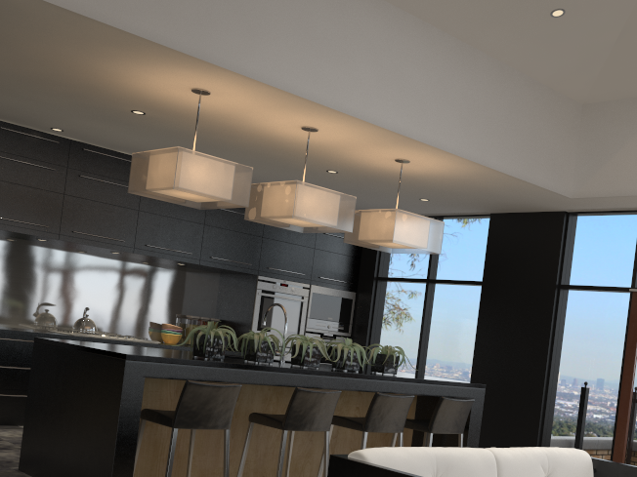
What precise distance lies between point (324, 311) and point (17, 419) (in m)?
3.53

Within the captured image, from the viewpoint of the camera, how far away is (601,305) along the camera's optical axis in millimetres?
7661

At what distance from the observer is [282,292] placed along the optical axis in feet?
30.4

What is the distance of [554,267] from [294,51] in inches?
148

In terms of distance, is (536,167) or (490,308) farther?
(490,308)

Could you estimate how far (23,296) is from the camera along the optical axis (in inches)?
323

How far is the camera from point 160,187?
209 inches

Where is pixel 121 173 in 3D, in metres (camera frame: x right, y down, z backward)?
(-1.77, -0.58, -8.09)

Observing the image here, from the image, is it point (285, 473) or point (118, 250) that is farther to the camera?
point (118, 250)

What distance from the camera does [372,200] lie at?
8896mm

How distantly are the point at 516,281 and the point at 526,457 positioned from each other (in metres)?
3.88

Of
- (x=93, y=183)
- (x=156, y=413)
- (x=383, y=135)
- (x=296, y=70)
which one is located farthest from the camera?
(x=93, y=183)

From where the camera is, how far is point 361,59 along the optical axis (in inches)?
228

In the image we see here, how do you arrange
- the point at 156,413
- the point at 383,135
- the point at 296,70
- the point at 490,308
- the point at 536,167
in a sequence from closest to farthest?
1. the point at 156,413
2. the point at 296,70
3. the point at 383,135
4. the point at 536,167
5. the point at 490,308

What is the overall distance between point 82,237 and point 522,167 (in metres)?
3.86

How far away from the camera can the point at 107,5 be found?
15.3 feet

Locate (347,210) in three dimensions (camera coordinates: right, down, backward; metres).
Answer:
(0.20, -0.19, -6.09)

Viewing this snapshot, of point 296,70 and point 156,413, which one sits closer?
point 156,413

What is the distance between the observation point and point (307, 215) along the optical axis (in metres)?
5.86

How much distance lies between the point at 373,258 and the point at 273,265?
4.27 feet

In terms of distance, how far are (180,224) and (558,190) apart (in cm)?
357

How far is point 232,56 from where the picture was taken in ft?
16.9

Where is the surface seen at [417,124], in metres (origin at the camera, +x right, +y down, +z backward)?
(0.70, -0.79, -6.14)
